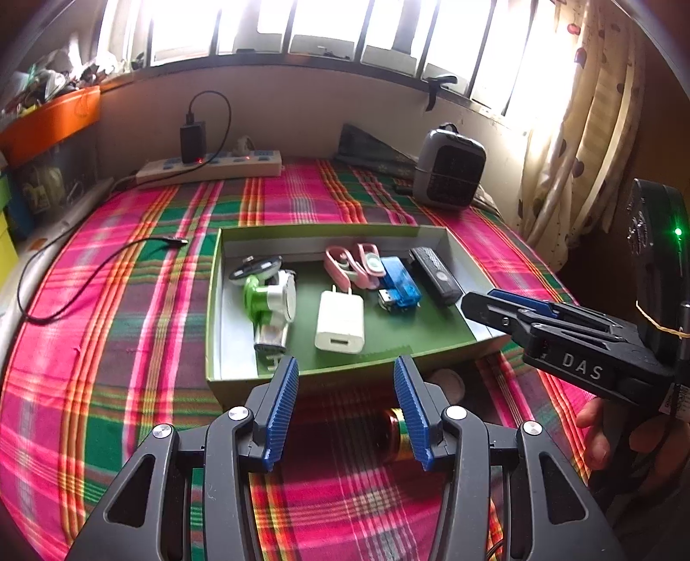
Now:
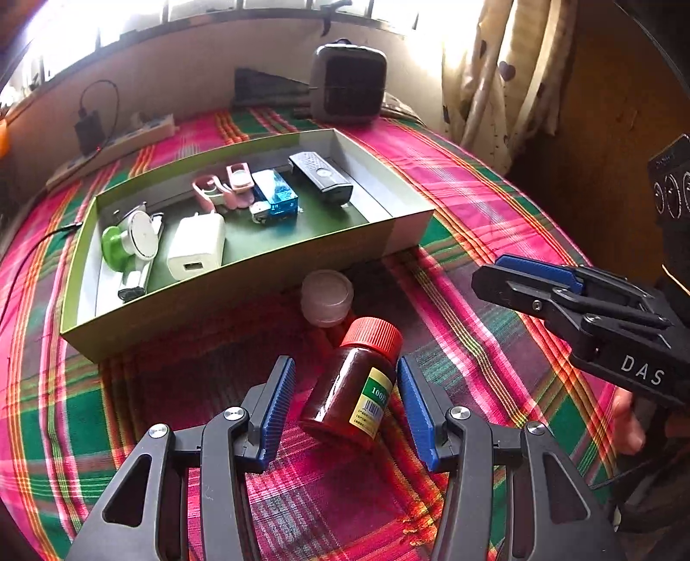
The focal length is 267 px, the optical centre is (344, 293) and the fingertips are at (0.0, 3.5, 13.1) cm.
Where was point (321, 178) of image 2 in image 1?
[441, 282]
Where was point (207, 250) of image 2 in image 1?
[357, 334]
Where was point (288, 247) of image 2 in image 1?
[430, 354]
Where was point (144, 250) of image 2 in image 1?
[290, 312]
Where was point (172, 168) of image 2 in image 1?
[303, 227]
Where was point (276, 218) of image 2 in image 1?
[400, 308]
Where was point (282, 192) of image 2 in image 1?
[409, 286]
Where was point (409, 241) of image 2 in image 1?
[496, 349]
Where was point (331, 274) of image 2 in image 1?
[452, 374]
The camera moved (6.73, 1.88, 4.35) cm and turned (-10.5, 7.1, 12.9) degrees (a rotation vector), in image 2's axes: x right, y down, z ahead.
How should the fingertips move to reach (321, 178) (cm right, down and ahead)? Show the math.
Same point in image 1: (441, 282)
Lens distortion: too large to triangulate
Depth ≈ 19.0 cm
Right of the camera ≈ -1.8 cm
Down from the camera ≈ -8.8 cm
From the fingertips = (right, down, depth) - fingertips = (-1.8, -8.8, 19.0) - (0.0, 3.5, 13.1) = (-1.8, -12.3, 5.9) cm
Is that point where the fingertips would close? no
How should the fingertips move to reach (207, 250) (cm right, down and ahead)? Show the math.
Same point in image 1: (357, 334)
Lens distortion: too large to triangulate
Depth ≈ 13.6 cm
Right of the camera ≈ -7.8 cm
Down from the camera ≈ -2.4 cm
From the fingertips = (right, down, depth) - fingertips = (-7.8, -2.4, 13.6) - (0.0, 3.5, 13.1) = (-7.8, -5.9, 0.5) cm
Is that point where the fingertips would close? no
